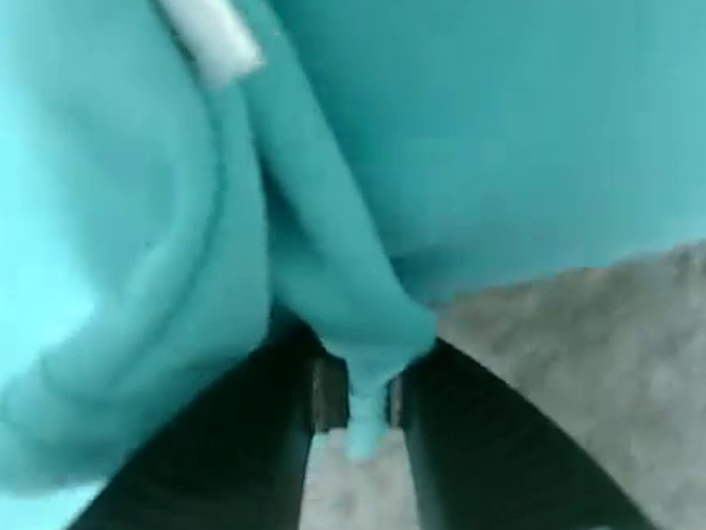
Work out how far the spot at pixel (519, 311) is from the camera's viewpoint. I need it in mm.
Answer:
The camera is 133 mm from the spot at pixel (519, 311).
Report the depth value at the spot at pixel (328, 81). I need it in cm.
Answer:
About 10.0 cm.
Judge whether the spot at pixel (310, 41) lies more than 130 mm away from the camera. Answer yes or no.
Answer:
No.
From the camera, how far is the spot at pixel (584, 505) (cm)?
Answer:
8.5 cm.
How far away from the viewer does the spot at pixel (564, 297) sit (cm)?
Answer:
Close to 13.1 cm.
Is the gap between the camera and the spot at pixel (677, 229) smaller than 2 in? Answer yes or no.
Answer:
No.
